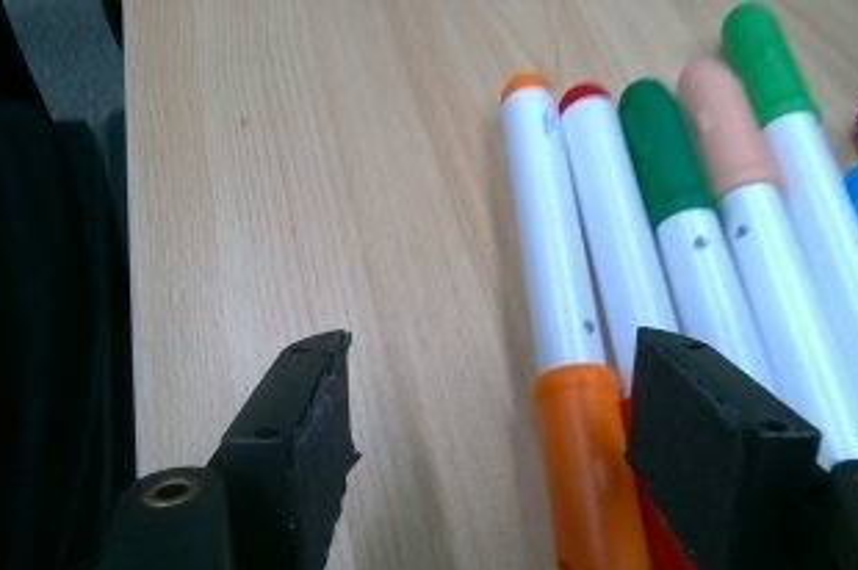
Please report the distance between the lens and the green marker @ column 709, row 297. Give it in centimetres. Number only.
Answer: 12.8
